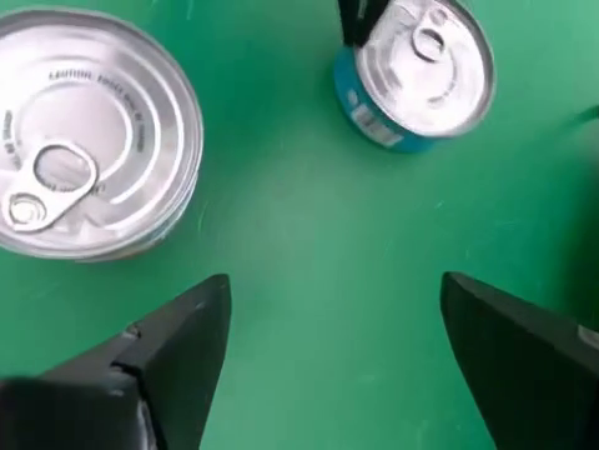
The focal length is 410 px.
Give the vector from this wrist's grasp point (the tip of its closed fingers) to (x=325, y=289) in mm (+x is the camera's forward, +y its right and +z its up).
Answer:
(109, 5, -16)

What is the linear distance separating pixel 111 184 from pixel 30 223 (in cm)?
2.7

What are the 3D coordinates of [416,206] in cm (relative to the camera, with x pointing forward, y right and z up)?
(24.1, 6.9, 1.1)

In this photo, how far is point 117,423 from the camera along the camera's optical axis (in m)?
0.054

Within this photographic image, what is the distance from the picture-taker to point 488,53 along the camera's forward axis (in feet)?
0.780

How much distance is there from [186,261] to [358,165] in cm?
10.9

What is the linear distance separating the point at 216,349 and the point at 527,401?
64 mm

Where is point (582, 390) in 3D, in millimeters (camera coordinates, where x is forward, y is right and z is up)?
(61, 42, -25)

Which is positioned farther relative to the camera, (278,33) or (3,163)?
(278,33)

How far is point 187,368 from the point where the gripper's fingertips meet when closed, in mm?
45

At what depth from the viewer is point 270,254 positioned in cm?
21.1

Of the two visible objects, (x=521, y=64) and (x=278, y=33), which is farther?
(x=521, y=64)

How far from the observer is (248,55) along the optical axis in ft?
0.728

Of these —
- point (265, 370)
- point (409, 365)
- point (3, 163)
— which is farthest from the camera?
point (409, 365)

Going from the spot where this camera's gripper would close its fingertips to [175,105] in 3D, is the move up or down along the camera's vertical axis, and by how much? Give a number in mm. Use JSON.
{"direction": "up", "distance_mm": 61}

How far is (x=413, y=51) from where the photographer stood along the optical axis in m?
0.219

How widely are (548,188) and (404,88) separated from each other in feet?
0.441

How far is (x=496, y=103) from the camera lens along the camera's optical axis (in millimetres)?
270

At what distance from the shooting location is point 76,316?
0.594 ft

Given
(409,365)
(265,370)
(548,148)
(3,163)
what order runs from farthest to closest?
1. (548,148)
2. (409,365)
3. (265,370)
4. (3,163)

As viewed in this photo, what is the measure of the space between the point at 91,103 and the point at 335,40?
15.3 cm

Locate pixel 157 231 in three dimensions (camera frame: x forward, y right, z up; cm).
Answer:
(14.7, -5.2, -0.2)

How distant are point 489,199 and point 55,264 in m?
0.246

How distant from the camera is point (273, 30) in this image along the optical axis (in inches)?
8.99

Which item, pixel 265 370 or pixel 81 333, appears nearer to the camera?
pixel 81 333

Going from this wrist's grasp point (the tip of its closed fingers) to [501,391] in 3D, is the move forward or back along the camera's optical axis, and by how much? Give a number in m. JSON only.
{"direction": "back", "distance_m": 0.029}

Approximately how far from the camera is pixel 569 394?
6.3 centimetres
